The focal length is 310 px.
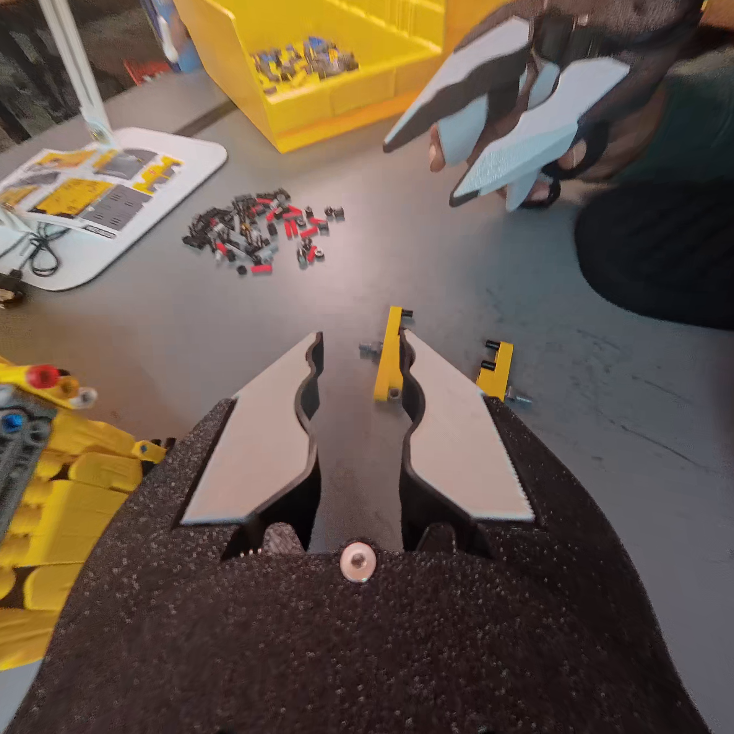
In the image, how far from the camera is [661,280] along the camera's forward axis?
7.94 inches

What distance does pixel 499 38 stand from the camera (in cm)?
17.1

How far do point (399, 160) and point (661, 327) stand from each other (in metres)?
0.273

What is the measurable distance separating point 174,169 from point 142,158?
3.4cm

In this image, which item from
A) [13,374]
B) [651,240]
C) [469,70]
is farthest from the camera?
[651,240]

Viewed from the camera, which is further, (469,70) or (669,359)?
(669,359)

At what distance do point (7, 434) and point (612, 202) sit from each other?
1.218 feet

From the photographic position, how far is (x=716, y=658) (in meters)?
0.126

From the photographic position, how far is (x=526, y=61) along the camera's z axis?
172mm

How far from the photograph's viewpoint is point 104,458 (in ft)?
0.392

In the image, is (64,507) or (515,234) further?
(515,234)

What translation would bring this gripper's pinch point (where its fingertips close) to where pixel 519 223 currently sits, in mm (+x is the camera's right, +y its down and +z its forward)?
(131, -109, 112)

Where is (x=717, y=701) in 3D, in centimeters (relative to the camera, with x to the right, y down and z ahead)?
(13.7, 13.1, 12.0)

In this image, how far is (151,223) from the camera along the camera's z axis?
27.5 centimetres

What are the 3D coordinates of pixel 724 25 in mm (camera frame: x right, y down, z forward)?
(439, -418, 378)

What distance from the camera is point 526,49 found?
167mm

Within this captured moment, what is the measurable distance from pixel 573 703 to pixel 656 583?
0.156 meters

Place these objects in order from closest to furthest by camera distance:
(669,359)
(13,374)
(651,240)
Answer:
(13,374) < (669,359) < (651,240)

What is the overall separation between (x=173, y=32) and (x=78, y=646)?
65.0 centimetres

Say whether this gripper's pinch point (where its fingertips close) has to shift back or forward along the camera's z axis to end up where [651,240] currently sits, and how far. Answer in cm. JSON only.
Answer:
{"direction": "forward", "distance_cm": 6.7}

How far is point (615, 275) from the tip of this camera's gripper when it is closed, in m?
0.188

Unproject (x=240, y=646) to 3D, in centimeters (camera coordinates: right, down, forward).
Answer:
(-1.8, 3.9, 4.3)

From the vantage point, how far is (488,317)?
21.7 cm

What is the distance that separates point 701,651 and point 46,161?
634 millimetres

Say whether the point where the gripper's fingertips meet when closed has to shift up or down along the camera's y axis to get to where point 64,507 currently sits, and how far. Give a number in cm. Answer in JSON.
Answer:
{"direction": "down", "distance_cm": 6.0}

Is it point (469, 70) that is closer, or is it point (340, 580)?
point (340, 580)

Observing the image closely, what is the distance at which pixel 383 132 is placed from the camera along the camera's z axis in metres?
0.348
